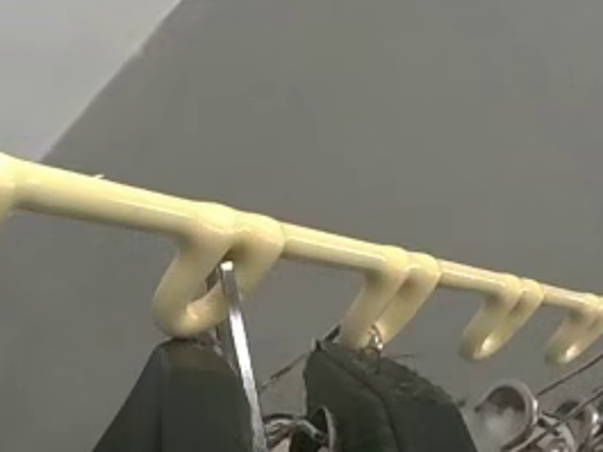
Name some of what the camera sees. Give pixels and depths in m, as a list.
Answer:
- clip [253, 432]: 0.074 m

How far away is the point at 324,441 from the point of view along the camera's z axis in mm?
84

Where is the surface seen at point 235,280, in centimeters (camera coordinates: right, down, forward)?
(-0.7, 0.6, 9.8)

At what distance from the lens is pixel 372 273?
0.13 metres

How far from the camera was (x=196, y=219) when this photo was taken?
0.10 metres

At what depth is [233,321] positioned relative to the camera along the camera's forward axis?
0.10 metres

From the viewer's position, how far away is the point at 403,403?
0.268 feet

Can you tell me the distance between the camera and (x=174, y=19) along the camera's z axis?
977mm

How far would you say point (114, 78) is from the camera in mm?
1019

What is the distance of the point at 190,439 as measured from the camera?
70 millimetres
